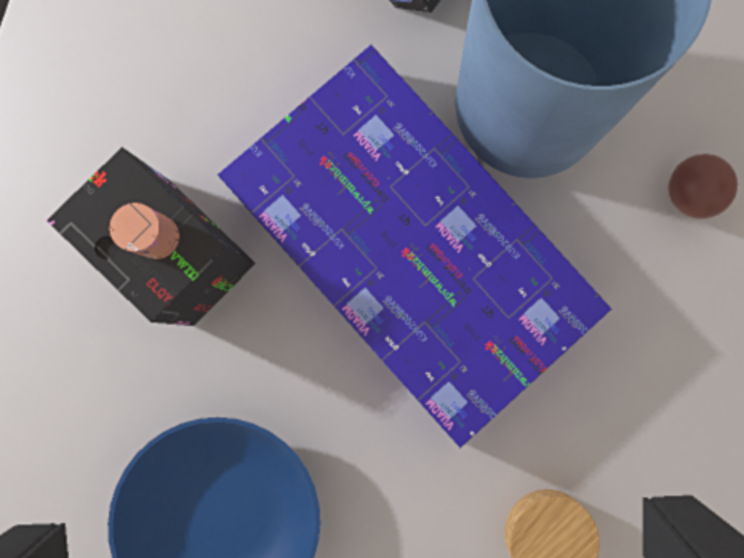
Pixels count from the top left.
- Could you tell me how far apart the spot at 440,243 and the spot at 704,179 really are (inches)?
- 7in.
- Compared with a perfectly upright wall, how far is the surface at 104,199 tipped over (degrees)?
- 90 degrees.
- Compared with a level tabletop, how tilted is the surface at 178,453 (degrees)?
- 43 degrees.
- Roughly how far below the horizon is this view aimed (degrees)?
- 84 degrees.
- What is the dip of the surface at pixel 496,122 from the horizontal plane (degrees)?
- 90 degrees.
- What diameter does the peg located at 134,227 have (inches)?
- 1in.
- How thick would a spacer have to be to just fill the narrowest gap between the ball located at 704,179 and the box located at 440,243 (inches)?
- 3in.
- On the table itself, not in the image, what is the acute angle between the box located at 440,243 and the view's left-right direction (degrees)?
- 49 degrees.
